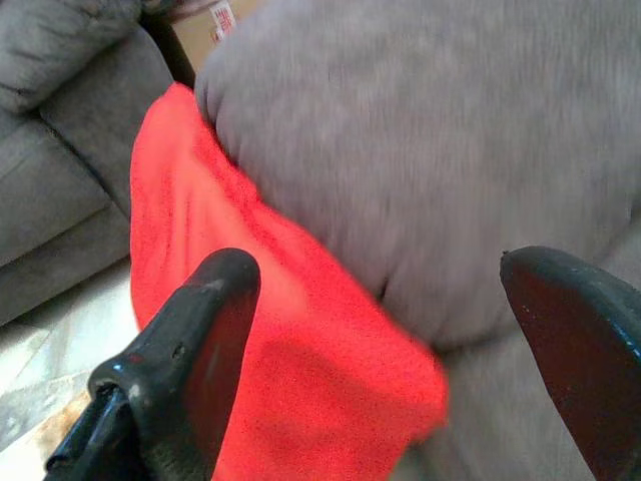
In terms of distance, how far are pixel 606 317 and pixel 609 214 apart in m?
0.161

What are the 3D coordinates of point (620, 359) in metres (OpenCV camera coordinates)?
(0.050, 0.020, 0.065)

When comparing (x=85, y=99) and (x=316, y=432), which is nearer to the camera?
(x=316, y=432)

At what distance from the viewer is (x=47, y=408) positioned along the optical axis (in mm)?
771

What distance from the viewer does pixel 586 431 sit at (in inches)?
2.97

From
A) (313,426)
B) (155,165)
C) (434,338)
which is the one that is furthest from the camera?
(155,165)

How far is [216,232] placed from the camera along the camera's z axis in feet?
0.606

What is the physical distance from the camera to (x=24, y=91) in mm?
612

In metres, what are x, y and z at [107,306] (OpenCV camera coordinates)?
(-0.467, 0.159, 0.907)

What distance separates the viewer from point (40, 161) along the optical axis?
675 millimetres

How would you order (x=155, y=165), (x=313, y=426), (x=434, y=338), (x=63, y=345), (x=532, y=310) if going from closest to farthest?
(x=532, y=310) → (x=313, y=426) → (x=434, y=338) → (x=155, y=165) → (x=63, y=345)

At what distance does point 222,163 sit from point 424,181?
12.2cm

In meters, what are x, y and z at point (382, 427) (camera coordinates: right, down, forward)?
(0.024, 0.070, 0.145)

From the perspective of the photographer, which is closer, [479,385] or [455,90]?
[455,90]

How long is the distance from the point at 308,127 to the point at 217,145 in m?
0.088

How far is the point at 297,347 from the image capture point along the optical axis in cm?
14.0

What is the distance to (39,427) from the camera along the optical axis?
0.748 metres

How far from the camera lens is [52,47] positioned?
594 mm

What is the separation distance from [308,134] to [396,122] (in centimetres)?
4.2

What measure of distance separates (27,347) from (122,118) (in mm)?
564

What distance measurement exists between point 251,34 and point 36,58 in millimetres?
536

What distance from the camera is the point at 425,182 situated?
174 mm

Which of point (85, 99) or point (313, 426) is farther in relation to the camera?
point (85, 99)
